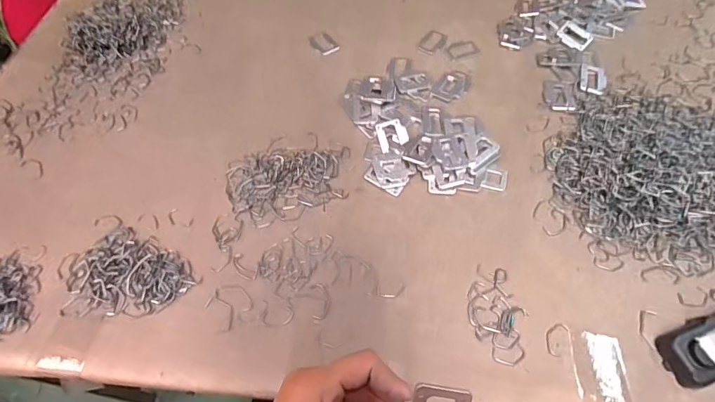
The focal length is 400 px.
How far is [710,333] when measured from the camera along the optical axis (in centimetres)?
38.1

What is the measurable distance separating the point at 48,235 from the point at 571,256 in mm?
609

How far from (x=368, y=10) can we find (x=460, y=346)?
0.58 m

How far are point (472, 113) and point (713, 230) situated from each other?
0.31 meters

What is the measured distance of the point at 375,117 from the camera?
551mm

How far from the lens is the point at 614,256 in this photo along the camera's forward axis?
1.468 feet

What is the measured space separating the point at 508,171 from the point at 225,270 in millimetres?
361

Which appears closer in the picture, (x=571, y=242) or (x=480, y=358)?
(x=480, y=358)

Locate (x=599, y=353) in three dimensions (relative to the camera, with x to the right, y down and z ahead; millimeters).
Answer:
(233, 147, 389)

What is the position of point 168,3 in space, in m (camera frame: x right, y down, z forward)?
(-0.340, -0.357, 0.728)

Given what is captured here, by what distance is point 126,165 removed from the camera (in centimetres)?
52.6

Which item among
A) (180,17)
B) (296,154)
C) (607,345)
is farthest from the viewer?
(180,17)

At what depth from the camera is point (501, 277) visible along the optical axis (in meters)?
0.44

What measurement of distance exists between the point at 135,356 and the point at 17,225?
0.25 meters

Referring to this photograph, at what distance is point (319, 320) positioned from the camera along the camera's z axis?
1.355ft

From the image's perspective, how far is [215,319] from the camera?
0.41 metres

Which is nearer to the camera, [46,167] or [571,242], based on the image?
[571,242]

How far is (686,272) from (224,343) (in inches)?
19.47

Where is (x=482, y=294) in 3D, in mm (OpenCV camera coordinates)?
(132, 99, 426)

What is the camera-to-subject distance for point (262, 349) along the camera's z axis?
400 millimetres

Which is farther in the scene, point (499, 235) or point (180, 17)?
point (180, 17)

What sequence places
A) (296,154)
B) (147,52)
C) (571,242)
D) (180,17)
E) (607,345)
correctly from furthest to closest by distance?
(180,17)
(147,52)
(296,154)
(571,242)
(607,345)

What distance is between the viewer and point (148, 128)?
1.830 ft
